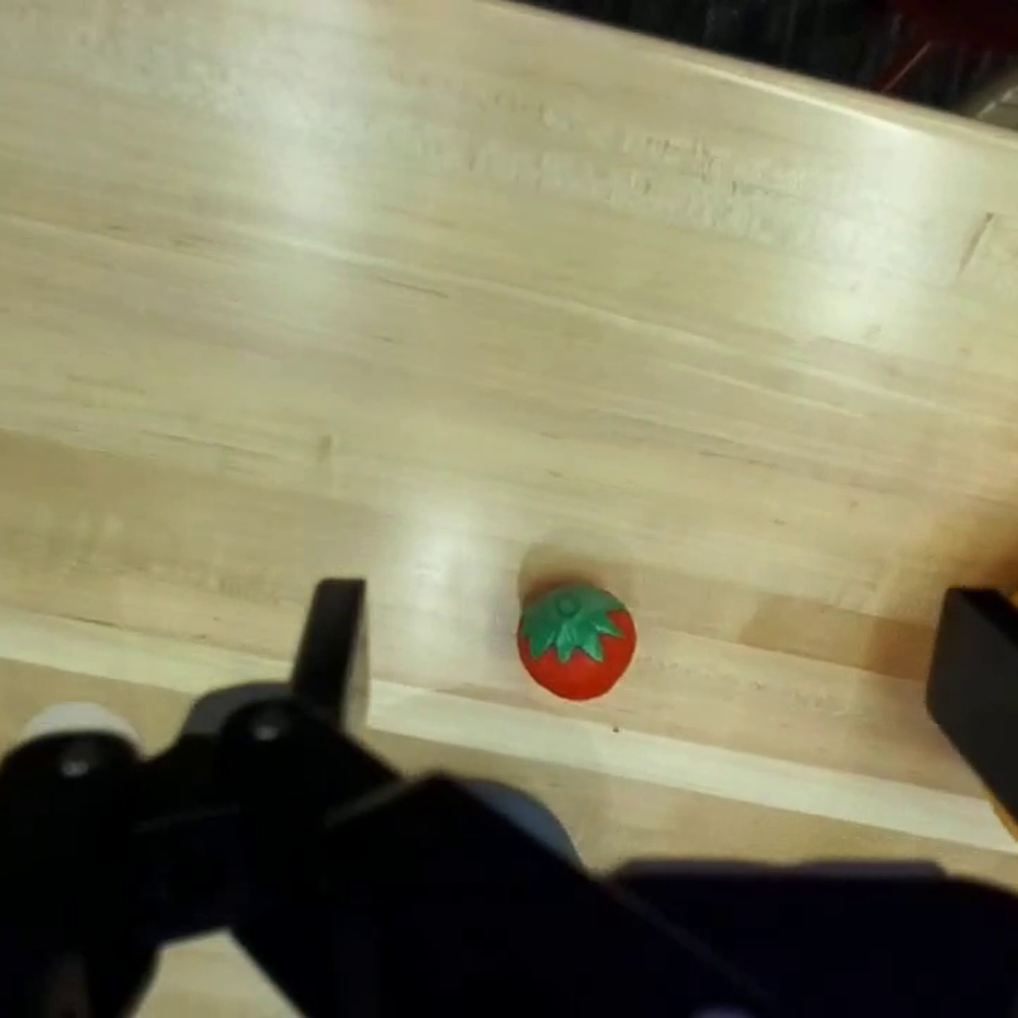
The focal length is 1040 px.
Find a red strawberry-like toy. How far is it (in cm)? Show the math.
Position in the image: (578, 638)
Edge pixels: (522, 613), (626, 666)
Size in the image = √((626 - 522)² + (666 - 613)²) = 117 px
Real size ≈ 4.3 cm
Depth = focal length · real size / size in the image = 1040 · 4.3 / 117 = 38.2 cm
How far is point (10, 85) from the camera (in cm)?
33.6
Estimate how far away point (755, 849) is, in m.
0.47
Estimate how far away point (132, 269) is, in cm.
36.0
